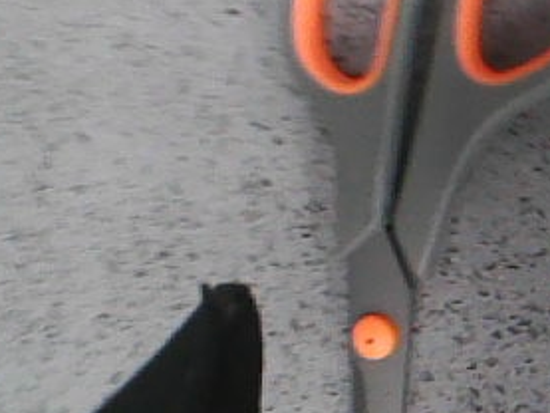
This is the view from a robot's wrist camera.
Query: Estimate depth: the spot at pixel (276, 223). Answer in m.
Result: Roughly 0.240 meters.
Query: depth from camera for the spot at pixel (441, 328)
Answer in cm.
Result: 22.4 centimeters or so.
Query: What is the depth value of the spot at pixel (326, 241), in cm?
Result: That's 23.5 centimeters.
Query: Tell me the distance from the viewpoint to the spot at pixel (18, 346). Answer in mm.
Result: Around 279 millimeters.
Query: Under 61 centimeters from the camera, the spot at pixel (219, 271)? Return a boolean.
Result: True
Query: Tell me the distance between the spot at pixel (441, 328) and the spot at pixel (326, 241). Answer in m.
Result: 0.034 meters
